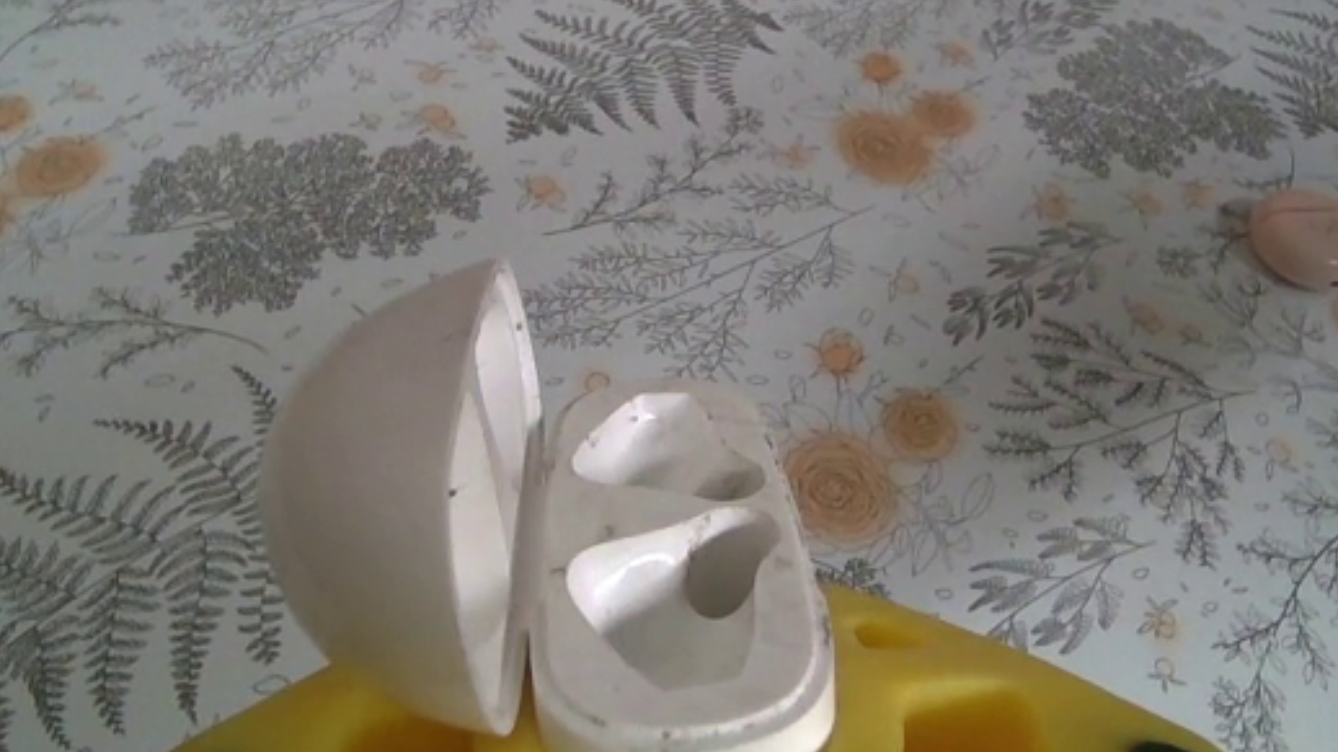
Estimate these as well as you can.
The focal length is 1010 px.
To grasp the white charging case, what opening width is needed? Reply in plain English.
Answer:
The breadth of the white charging case is about 4.2 cm.
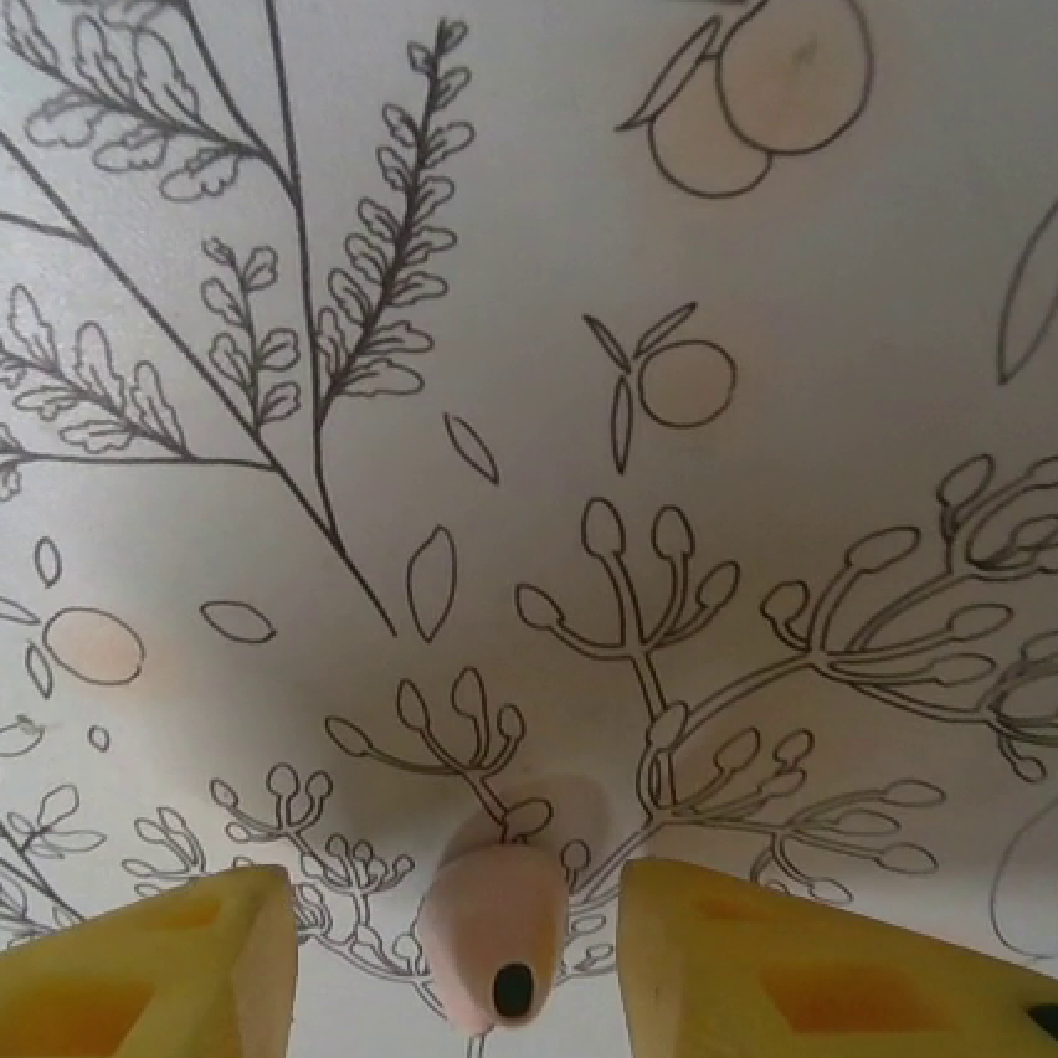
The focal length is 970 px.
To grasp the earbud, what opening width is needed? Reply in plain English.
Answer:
The breadth of the earbud is about 1.4 cm.
